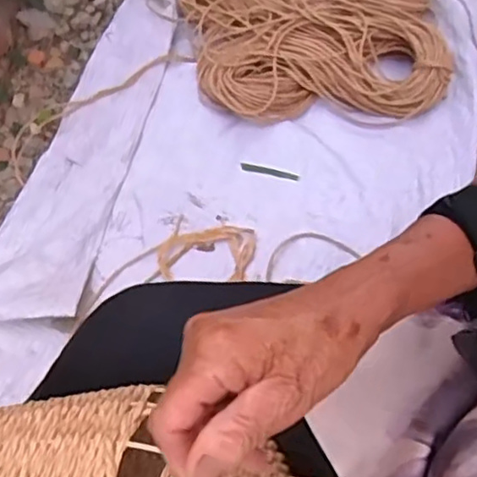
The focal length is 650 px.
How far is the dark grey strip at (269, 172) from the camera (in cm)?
109.1
